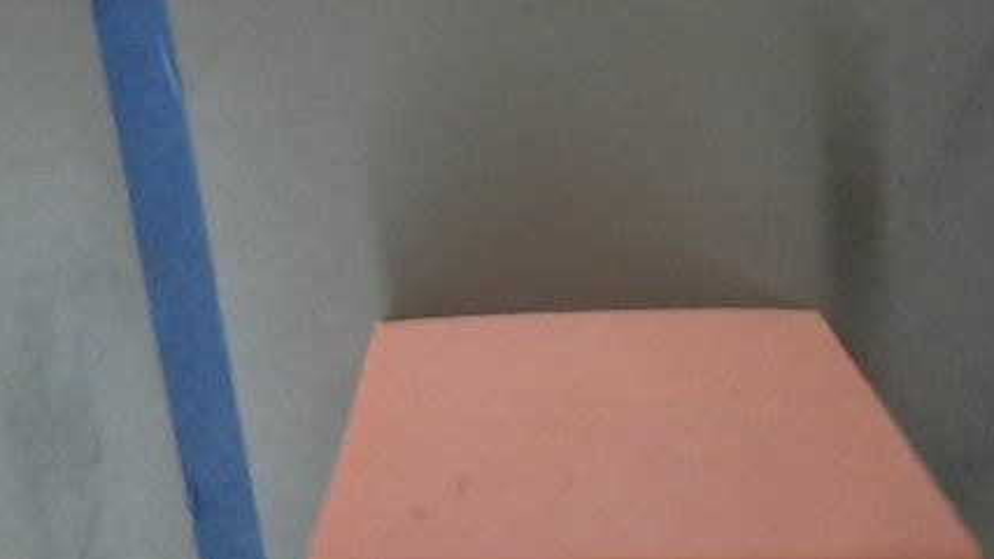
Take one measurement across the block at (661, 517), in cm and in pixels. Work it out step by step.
Physical size ~ 6.2 cm
Edges: (322, 517), (955, 517)
Apparent size = 955 - 322 = 633 px
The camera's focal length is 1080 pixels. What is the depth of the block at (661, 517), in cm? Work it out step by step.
Distance = focal length * physical size / apparent size = 1080 * 6.2 / 633 = 10.6 cm
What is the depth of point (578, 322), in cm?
14.8
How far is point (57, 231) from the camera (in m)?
0.153
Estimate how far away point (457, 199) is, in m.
0.150
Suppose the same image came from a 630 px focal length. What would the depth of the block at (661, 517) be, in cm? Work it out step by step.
Distance = focal length * physical size / apparent size = 630 * 6.2 / 633 = 6.2 cm
